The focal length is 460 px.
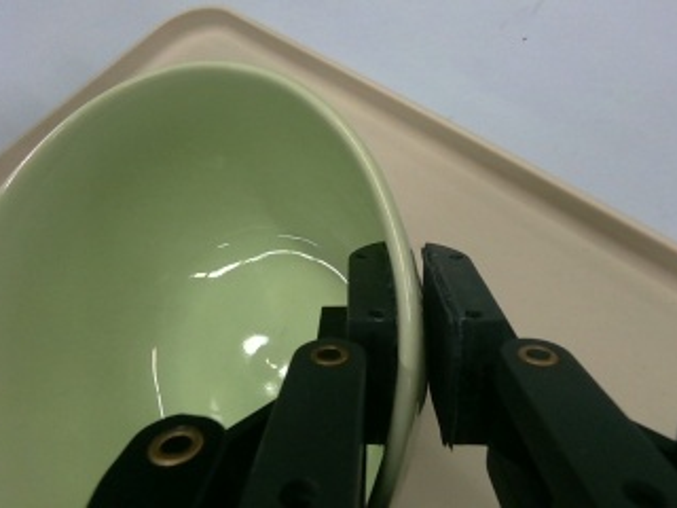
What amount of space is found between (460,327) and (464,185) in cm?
13.0

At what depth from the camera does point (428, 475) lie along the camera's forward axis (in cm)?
14.6

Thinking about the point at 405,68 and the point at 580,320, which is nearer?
the point at 580,320

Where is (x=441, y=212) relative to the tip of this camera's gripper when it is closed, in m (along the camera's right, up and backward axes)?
(0.027, 0.023, -0.075)

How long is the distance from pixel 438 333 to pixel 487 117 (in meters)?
0.15

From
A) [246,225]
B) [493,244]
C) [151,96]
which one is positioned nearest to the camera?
[151,96]

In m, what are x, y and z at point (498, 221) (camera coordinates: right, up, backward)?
(0.063, 0.013, -0.178)

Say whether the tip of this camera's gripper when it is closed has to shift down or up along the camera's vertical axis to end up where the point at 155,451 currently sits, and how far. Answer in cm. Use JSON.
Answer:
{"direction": "down", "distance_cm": 1.7}

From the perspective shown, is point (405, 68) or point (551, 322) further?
point (405, 68)

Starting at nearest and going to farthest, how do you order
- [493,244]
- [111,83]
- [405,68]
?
[493,244]
[405,68]
[111,83]

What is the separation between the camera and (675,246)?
149mm

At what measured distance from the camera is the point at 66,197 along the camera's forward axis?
0.12 meters

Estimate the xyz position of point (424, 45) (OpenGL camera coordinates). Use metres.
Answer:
(0.044, 0.107, -0.232)

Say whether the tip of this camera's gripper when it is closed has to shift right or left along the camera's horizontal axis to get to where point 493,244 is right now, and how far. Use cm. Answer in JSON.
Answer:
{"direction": "right", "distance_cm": 4.5}

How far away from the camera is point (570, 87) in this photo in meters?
0.20

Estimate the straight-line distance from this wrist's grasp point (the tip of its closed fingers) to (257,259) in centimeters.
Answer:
5.6

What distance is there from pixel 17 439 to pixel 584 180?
205mm

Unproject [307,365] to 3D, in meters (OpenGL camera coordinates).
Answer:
(-0.004, -0.016, -0.066)

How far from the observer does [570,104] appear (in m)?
0.20

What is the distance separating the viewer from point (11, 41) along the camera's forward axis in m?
0.33

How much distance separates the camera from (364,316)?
2.89 inches

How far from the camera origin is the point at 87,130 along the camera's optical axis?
4.54 inches

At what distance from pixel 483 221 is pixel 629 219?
5.1 centimetres

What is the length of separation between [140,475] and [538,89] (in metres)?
0.21

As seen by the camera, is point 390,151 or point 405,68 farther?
point 405,68

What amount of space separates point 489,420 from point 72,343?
0.12 meters

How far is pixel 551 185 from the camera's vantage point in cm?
17.1
